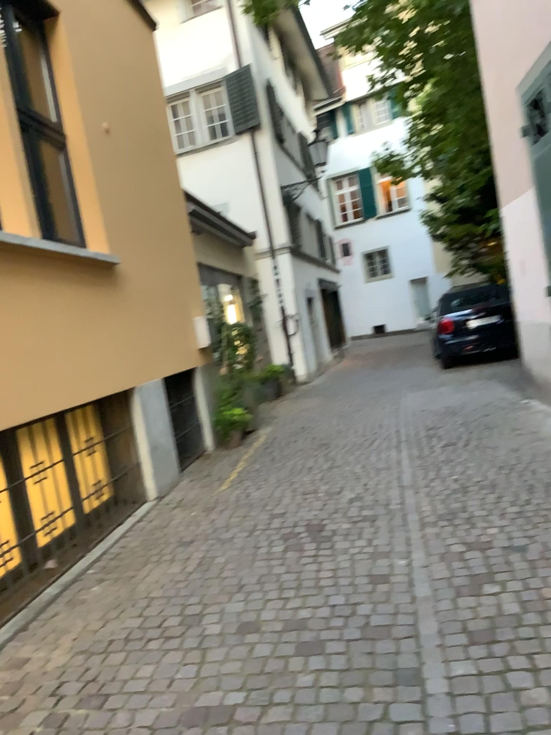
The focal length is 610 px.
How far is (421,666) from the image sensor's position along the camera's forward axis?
2330 millimetres

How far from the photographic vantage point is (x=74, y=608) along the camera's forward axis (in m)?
3.29

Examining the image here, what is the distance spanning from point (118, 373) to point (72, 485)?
42.9 inches

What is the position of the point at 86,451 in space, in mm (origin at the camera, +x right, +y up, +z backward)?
(-1336, -648, -4367)

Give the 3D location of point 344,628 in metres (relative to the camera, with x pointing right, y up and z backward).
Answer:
(0.31, -1.17, -2.68)

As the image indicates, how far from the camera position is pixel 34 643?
9.72ft

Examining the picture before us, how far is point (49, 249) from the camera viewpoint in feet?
13.6

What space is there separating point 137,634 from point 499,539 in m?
1.94

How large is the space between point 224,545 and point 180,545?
31cm

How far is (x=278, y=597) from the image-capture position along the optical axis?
3068mm

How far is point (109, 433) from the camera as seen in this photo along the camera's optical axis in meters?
4.73

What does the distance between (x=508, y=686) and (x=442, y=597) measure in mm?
691

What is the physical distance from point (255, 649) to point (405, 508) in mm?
1809

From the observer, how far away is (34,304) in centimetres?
391

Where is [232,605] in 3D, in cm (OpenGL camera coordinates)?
(-21, -122, -305)

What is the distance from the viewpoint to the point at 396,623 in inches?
105

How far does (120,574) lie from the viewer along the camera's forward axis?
368cm
